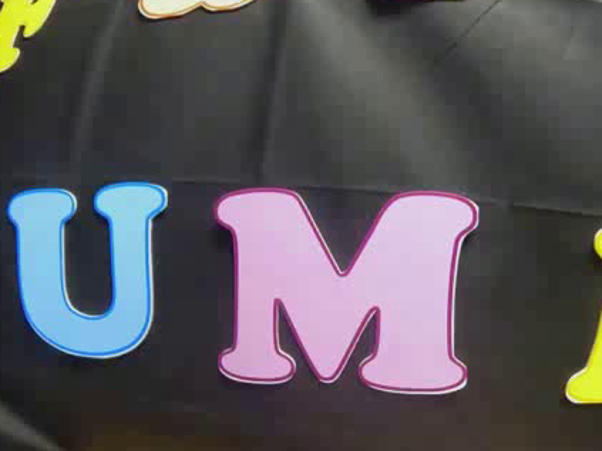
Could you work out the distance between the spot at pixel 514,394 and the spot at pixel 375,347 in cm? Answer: ~21.8 centimetres
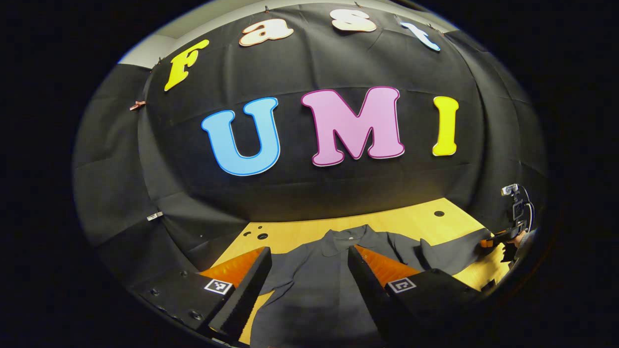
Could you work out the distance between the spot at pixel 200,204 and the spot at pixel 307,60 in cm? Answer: ~91.0 centimetres
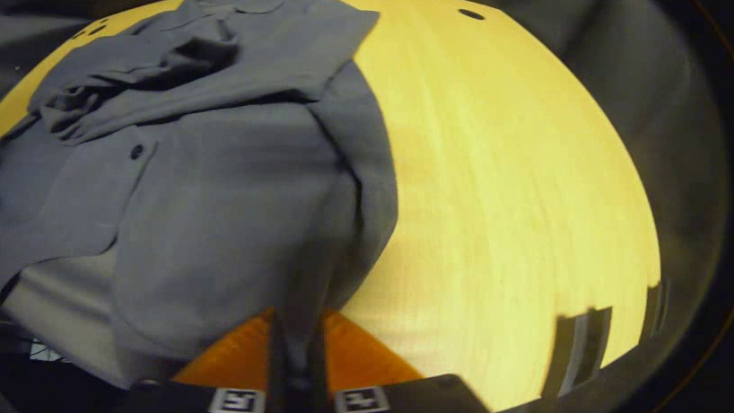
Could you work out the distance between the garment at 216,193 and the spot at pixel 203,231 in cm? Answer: ~2.9 centimetres
